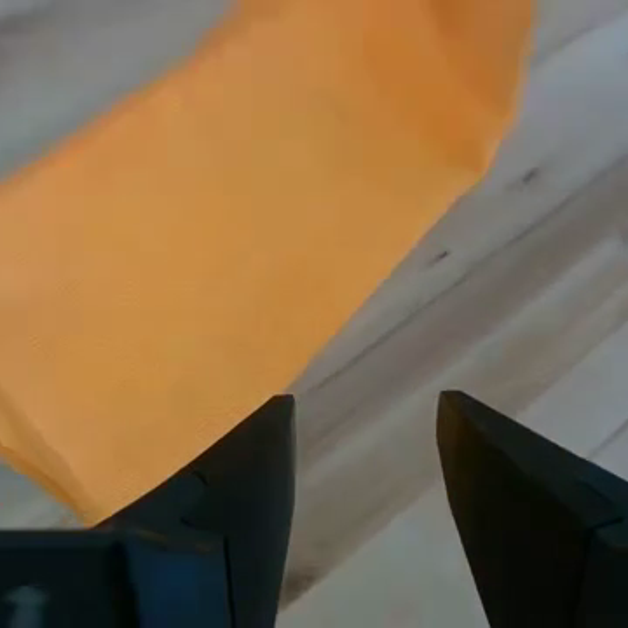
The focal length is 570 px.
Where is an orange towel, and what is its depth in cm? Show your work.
Location: (204, 262)
Edge pixels: (150, 84), (328, 336)
Span in the image = sqrt((328 - 150)**2 + (336 - 84)**2) = 309 px
True span ~ 15.3 cm
Distance from the camera = focal length * true span / span in the image = 570 * 15.3 / 309 = 28.2 cm
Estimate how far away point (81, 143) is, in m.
0.267
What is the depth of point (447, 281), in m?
0.304
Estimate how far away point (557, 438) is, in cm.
30.9
